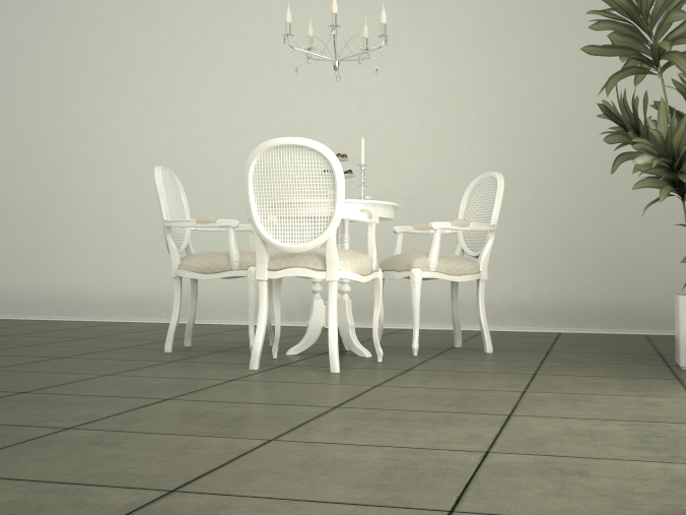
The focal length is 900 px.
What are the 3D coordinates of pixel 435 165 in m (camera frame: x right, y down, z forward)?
(0.75, -0.75, 7.20)

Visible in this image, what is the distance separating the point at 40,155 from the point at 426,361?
4993 mm

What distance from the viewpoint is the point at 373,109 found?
24.1ft

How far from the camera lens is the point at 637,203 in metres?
6.76

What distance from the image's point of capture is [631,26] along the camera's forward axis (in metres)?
4.43

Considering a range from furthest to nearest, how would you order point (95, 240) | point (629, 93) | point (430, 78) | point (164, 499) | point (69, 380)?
point (95, 240), point (430, 78), point (629, 93), point (69, 380), point (164, 499)

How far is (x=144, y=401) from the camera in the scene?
3.17m

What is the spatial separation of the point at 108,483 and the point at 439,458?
78 cm

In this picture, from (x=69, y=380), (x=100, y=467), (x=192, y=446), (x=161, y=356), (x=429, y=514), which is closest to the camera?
(x=429, y=514)

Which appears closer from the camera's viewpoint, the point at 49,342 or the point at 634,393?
the point at 634,393

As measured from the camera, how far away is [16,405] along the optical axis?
3.07 meters

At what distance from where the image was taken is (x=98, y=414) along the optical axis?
288 centimetres

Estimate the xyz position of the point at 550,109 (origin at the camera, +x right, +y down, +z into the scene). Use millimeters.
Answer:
(1636, -1166, 6954)

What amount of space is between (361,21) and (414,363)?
3804 millimetres

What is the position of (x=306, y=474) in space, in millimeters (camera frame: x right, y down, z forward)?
(-80, 487, 2057)

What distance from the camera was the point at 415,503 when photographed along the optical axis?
5.93 ft

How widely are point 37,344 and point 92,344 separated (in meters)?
0.33

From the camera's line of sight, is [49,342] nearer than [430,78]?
Yes

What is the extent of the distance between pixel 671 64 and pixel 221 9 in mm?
4460

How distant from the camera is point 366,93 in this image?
7.37 m

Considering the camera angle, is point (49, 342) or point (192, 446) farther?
point (49, 342)

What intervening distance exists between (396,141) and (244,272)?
2.75 metres

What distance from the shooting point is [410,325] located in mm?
7229
